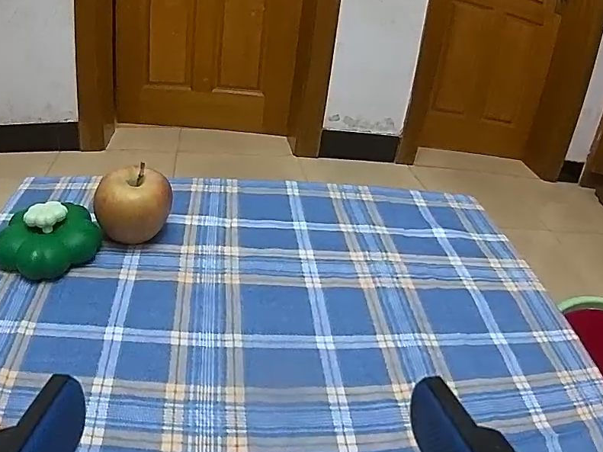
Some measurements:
[request] What is the camera-frame offset (left/right, up/down, forward/back) of the apple near (133, 204) relative to the green pumpkin-shaped toy near (46, 242)? In m, please.
[reply] Right 0.070 m; up 0.032 m; forward 0.022 m.
[request] is a 0.03 m opening between the fingers too small for the apple? (Y/N)
[reply] Y.
